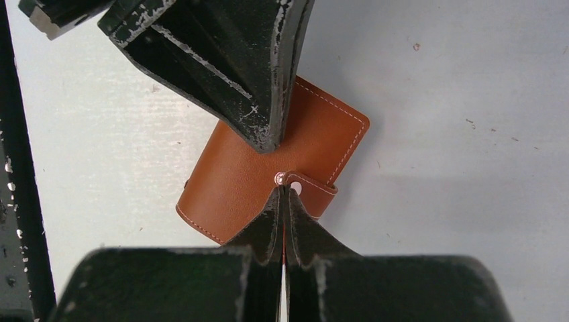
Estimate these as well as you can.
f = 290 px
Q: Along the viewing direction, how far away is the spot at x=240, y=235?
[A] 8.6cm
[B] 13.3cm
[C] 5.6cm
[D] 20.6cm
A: A
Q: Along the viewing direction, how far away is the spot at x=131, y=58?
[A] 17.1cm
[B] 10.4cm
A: B
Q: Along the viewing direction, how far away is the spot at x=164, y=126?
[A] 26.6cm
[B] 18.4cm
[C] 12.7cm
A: B
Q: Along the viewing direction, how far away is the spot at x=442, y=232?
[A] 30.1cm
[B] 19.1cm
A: B
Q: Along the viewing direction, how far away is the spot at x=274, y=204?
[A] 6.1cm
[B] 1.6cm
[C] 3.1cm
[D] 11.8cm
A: D
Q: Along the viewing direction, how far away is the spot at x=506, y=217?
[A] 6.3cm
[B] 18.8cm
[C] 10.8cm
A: B
